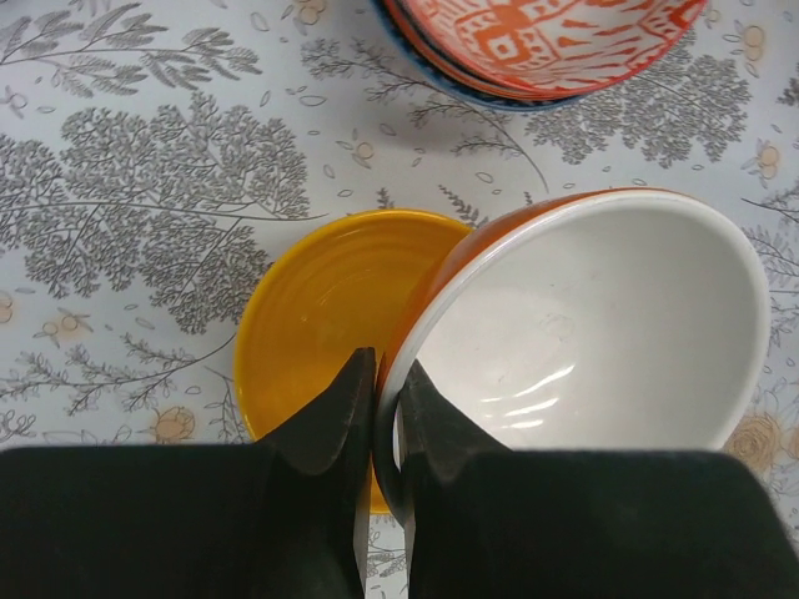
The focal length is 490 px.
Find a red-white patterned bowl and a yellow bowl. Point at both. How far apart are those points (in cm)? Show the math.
Red-white patterned bowl: pixel (551, 49), depth ≈ 18.0 cm
Yellow bowl: pixel (333, 296), depth ≈ 19.5 cm
Difference in the image plane ≈ 12.3 cm
Depth difference = 19.5 − 18.0 = 1.5 cm
Distance = √(difference in the image plane² + depth difference²) = √(12.3² + 1.5²) = 12.4 cm
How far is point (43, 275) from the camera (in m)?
0.218
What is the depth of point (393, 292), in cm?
20.1
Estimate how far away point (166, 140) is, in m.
0.215
